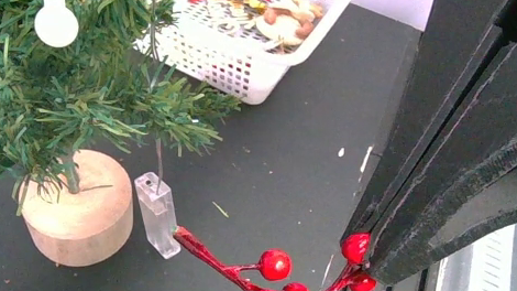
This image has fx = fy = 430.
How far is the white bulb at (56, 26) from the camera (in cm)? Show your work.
Actual span ≈ 1.6 cm
Endpoints: (44, 5), (67, 45)
Apparent span = sqrt((67 - 44)^2 + (45 - 5)^2) = 46 px
Depth = focal length * actual span / apparent span = 430 * 1.6 / 46 = 15.0 cm
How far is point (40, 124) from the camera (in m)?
0.176
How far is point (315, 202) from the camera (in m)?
0.461
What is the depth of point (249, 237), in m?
0.425
